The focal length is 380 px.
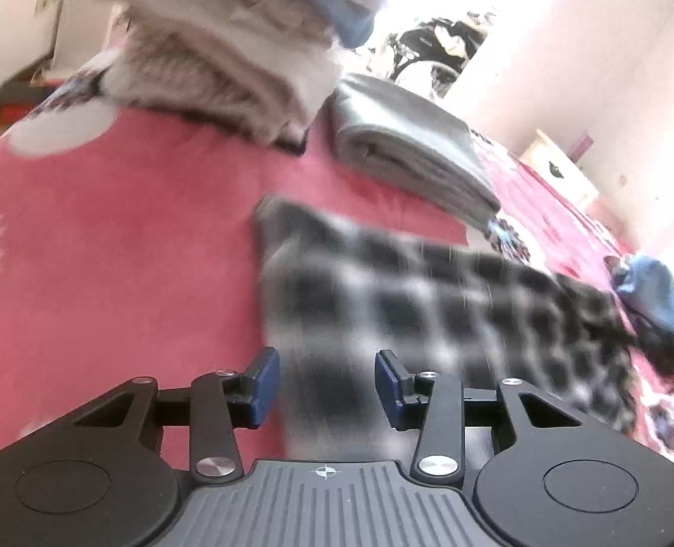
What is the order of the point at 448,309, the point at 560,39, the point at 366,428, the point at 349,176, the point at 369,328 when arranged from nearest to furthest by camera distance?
the point at 366,428
the point at 369,328
the point at 448,309
the point at 349,176
the point at 560,39

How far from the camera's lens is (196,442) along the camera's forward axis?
6.8cm

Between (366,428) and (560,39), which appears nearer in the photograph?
(366,428)

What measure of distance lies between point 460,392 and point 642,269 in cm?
87.9

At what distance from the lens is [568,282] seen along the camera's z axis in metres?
0.384

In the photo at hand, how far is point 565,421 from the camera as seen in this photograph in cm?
7.1

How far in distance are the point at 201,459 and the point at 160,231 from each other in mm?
193

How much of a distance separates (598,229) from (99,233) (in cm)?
130.9

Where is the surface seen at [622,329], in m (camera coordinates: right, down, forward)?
(0.380, 0.075, 0.390)

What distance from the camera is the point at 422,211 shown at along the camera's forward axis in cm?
41.9

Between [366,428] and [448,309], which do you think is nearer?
[366,428]

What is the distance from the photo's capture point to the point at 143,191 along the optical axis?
0.237 meters

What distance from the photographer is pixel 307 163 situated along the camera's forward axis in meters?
0.363

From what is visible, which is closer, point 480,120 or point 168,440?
point 168,440

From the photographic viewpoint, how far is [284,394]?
0.176m

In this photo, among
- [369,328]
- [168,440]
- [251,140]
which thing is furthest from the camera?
[251,140]

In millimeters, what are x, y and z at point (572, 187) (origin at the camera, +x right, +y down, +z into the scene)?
(1065, -384, 1426)

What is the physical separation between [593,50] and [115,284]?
2253 millimetres

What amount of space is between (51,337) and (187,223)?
12.0cm

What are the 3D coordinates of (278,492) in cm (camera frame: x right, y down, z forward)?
(-0.9, 3.6, 5.3)

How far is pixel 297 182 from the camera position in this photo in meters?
0.331

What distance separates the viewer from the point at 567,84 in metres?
1.538

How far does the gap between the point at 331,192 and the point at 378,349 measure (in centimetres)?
17.9
